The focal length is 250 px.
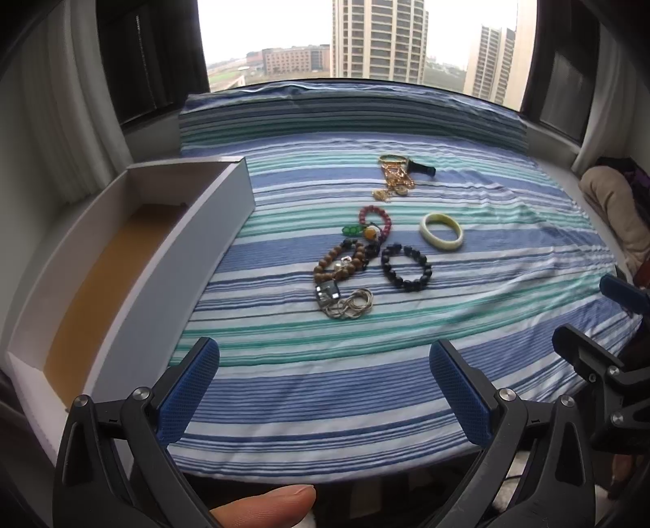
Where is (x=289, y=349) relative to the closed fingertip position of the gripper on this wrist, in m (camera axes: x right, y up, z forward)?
(-0.037, -0.056, 0.139)

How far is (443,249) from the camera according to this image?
356 mm

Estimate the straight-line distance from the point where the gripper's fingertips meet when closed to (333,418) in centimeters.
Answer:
14.7

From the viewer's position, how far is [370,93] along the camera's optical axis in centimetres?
57.3

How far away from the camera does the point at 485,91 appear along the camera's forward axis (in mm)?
643

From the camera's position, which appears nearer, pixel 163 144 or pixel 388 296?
pixel 388 296

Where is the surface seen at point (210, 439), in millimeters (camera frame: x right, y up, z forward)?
(-118, -180, 199)

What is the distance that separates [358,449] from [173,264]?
0.28 m

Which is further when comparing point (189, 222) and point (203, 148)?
point (203, 148)

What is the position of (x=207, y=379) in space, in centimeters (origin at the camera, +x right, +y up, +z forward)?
(-5.1, -4.9, 9.4)

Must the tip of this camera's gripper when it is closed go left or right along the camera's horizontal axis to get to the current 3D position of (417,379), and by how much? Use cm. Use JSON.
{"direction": "right", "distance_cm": 10.4}

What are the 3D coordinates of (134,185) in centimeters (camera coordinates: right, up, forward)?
(-41.4, 18.3, 41.4)

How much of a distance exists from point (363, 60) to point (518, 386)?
0.94 m

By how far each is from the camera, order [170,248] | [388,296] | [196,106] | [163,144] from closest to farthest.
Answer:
1. [170,248]
2. [388,296]
3. [196,106]
4. [163,144]

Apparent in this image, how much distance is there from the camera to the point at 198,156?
0.58 m

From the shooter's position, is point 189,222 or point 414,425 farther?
point 189,222

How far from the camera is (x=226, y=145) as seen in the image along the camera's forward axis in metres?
0.61

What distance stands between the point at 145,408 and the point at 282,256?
30.4 centimetres

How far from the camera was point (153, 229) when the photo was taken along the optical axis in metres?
0.40

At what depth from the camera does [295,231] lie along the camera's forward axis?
38.4cm

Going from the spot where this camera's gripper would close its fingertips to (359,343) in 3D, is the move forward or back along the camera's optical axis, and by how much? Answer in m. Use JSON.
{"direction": "forward", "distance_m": 0.142}

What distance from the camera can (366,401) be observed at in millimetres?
231

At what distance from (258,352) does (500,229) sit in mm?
463

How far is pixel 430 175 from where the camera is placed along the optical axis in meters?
0.49

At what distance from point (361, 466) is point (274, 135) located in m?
0.74

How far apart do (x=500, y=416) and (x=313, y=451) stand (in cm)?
20.6

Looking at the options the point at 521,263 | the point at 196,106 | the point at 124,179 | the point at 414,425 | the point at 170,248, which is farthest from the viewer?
the point at 196,106
